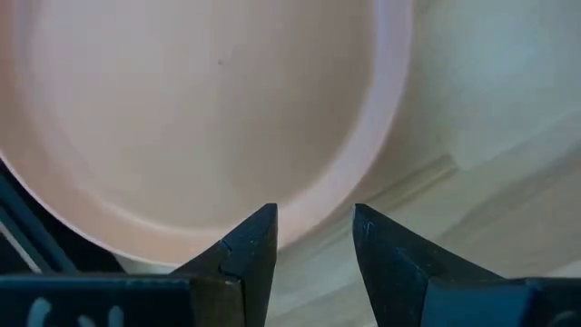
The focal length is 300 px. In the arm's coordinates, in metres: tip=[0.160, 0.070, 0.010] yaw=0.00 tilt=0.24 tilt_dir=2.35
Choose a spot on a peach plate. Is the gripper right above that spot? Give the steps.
Peach plate: at (182, 118)
Where the gripper would land: (322, 202)
Offset right in the picture ≈ -0.065 m
Offset up in the picture ≈ 0.036 m
Picture right, in the arm's axes = (cos(yaw), sin(yaw)) = (cos(0.00), sin(0.00)) = (1.000, 0.000)
Picture up, in the arm's axes = (-sin(yaw), cos(yaw)) = (0.000, 1.000)
Move = offset right × picture right + offset up × picture up = -0.065 × (1.000, 0.000) + 0.036 × (0.000, 1.000) = (-0.065, 0.036) m
New position = tip + move = (0.160, 0.070) + (-0.065, 0.036) = (0.095, 0.106) m
Length of the move = √((-0.065)² + 0.036²) = 0.074 m
Lined up (within 0.02 m)? 0.074 ≥ 0.02, so no
